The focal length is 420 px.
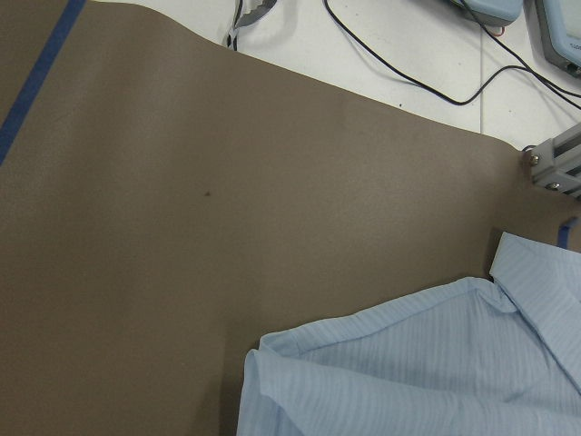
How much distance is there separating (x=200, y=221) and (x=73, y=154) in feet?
0.278

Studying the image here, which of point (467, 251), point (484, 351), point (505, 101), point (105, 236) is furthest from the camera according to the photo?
point (505, 101)

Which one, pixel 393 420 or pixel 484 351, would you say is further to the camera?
pixel 484 351

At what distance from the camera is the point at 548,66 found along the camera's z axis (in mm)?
584

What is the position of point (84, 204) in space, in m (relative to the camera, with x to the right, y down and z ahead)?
(-0.119, -0.009, 0.245)

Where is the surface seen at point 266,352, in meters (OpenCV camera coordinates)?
(-0.014, 0.076, 0.242)

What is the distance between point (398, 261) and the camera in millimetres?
291

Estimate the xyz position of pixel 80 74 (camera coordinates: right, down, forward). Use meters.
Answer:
(-0.135, -0.094, 0.271)

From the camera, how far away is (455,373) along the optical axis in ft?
0.898

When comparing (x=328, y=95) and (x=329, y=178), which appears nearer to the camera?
(x=329, y=178)

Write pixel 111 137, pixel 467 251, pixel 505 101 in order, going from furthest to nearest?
pixel 505 101 > pixel 467 251 > pixel 111 137

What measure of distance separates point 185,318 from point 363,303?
11.2cm

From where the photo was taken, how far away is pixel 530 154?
0.350 meters

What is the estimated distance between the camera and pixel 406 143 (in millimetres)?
327

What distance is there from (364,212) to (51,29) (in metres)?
0.242

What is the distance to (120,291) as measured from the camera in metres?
0.234

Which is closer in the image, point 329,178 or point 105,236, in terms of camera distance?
point 105,236

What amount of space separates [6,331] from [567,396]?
35.2cm

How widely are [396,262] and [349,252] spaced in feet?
0.113

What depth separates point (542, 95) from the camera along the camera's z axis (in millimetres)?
559

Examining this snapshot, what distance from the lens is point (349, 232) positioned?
28.8 cm

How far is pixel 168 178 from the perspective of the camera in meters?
0.264

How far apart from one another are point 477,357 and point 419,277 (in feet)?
0.209
